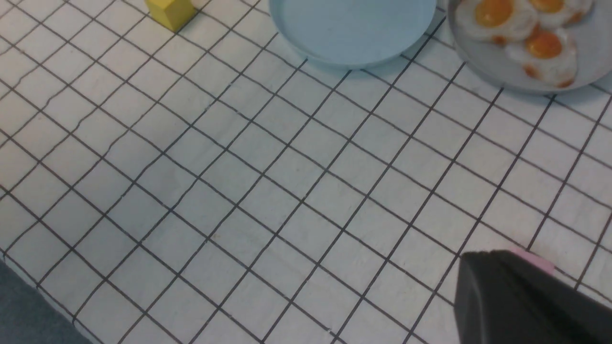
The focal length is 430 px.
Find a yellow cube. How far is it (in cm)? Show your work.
Position in the image: (170, 17)
Edge pixels: (151, 16), (192, 16)
Apparent span = 192 - 151 = 41 px
True span ≈ 4.6 cm
Depth = focal length · true span / apparent span = 430 · 4.6 / 41 = 48.2 cm
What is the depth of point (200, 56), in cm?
49.1
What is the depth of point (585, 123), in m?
0.440
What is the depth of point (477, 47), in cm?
47.7
